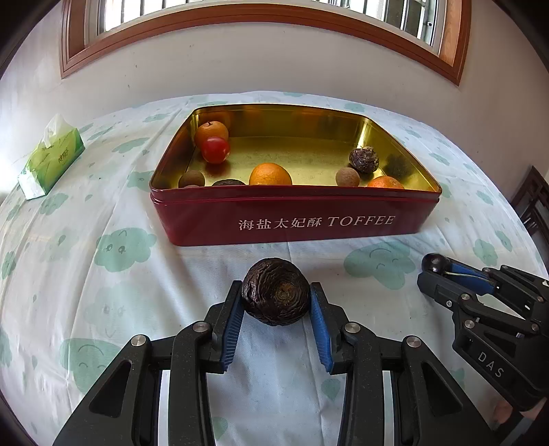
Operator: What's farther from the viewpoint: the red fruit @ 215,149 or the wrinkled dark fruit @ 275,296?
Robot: The more distant is the red fruit.
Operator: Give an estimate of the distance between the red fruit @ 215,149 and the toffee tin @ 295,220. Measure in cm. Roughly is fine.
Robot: Around 12cm, point to point.
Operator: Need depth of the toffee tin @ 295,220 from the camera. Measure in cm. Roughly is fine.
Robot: It's roughly 14cm from the lens.
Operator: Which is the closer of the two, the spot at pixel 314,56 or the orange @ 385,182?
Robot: The orange @ 385,182, by the look of it.
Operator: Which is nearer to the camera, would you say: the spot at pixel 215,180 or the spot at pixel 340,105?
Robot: I'd say the spot at pixel 215,180.
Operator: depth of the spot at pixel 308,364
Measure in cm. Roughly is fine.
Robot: Its depth is about 10cm.
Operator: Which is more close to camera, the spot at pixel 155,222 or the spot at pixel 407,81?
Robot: The spot at pixel 155,222 is the nearer one.
